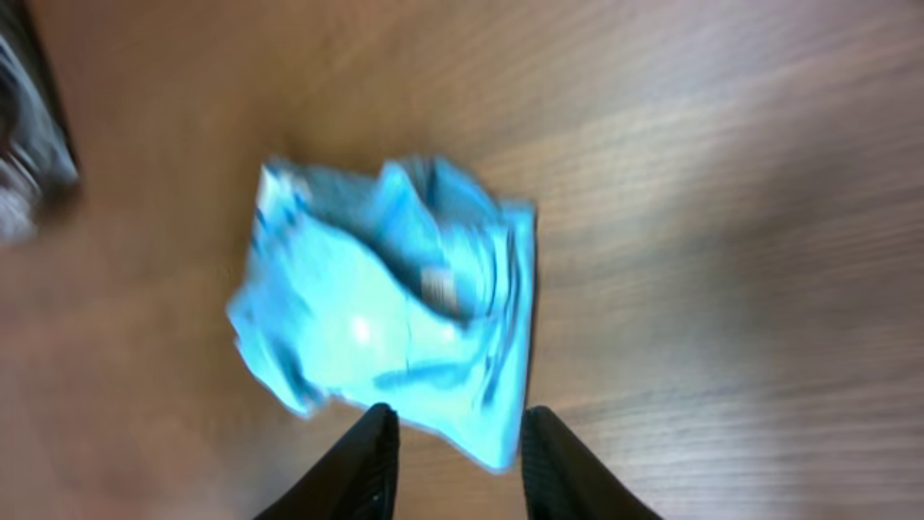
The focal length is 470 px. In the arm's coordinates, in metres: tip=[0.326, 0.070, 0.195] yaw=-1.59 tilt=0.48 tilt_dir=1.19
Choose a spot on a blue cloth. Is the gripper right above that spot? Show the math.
Blue cloth: pixel (380, 308)
Going straight down, the gripper lands at: (615, 235)
Gap right in the picture ≈ -0.132 m
Gap up in the picture ≈ -0.052 m
Picture right, in the arm's axes = (cos(yaw), sin(yaw)) = (cos(-1.59), sin(-1.59)) = (-0.019, -1.000)
Picture up, in the arm's axes = (-sin(yaw), cos(yaw)) = (1.000, -0.019)
Move = gap right × picture right + gap up × picture up = -0.132 × (-0.019, -1.000) + (-0.052) × (1.000, -0.019) = (-0.049, 0.133) m
Goal = tip + move = (0.326, 0.070) + (-0.049, 0.133) = (0.277, 0.203) m
Distance to move = √((-0.049)² + 0.133²) = 0.142 m
Lined up (within 0.02 m)? 0.142 ≥ 0.02, so no
